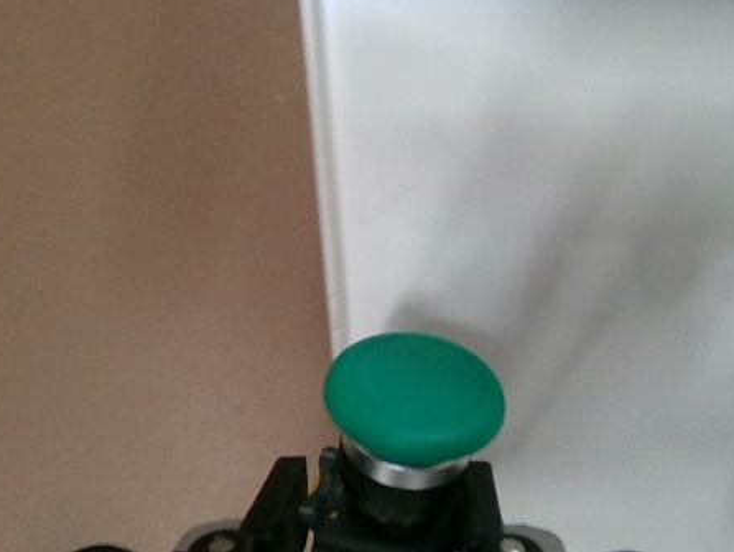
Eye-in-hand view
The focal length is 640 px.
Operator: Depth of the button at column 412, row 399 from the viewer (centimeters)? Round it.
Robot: Roughly 13 cm from the viewpoint.
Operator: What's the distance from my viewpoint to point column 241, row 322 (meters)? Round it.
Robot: I'd estimate 0.28 m.
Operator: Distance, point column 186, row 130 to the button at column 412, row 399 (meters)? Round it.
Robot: Roughly 0.16 m.
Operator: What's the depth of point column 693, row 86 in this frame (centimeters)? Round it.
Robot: About 20 cm.
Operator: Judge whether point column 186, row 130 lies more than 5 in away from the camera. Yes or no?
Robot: Yes
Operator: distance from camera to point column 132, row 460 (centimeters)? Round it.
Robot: Roughly 32 cm.
